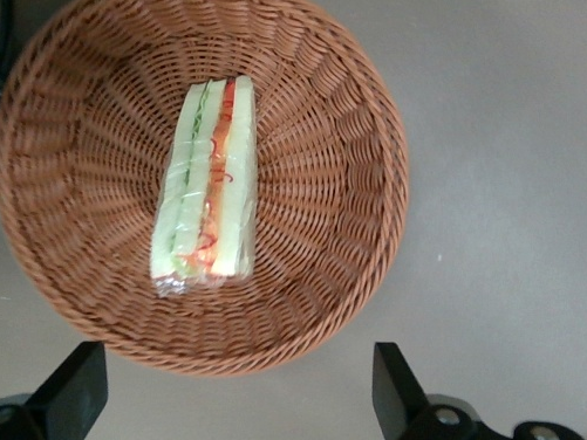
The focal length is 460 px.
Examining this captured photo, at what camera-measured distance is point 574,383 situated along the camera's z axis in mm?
417

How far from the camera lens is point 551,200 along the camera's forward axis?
370 mm

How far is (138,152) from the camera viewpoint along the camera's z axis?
346mm

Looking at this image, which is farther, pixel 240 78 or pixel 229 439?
pixel 229 439

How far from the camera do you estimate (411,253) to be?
1.257 ft

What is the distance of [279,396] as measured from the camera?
0.423 metres

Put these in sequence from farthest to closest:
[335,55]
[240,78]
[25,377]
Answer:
[25,377], [240,78], [335,55]

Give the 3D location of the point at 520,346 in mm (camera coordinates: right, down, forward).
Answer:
(199, 111, 407)

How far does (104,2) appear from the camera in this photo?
27.8cm

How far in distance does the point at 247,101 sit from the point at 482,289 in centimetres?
25.2

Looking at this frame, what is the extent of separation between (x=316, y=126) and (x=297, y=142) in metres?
0.019

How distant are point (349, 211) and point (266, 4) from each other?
0.159 meters

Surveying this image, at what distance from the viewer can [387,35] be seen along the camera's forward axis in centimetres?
33.5

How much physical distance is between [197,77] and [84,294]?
189 mm

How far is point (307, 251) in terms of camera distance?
0.366 metres

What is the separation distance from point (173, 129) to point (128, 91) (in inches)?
1.78

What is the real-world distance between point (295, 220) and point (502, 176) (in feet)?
0.550

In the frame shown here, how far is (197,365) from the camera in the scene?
35.1 centimetres

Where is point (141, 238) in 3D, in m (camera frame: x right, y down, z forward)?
(-0.125, 0.015, 0.369)

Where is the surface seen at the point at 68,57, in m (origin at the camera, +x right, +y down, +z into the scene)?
(-0.156, -0.112, 0.303)

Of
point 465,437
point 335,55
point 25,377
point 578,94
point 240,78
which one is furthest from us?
point 25,377

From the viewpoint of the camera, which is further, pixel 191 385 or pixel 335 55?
pixel 191 385

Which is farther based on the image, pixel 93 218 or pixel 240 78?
pixel 93 218
